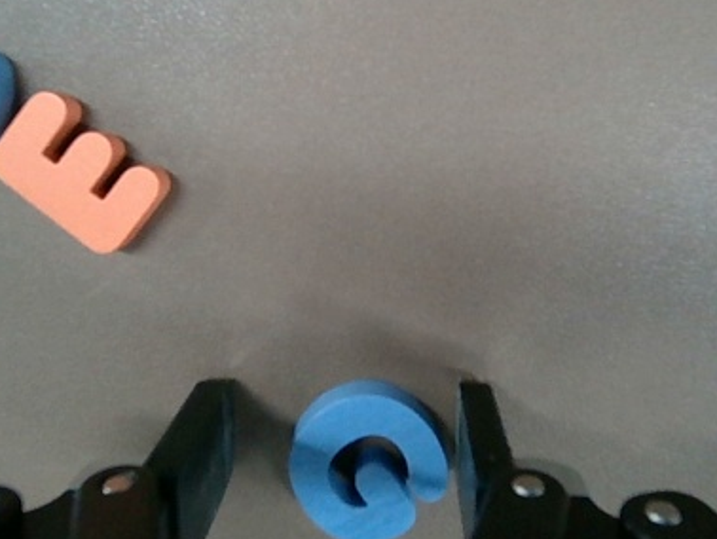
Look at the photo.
the flat blue foam letter measured width:
1.3 inches.
distance from camera to the flat blue foam letter:
6.0 inches.
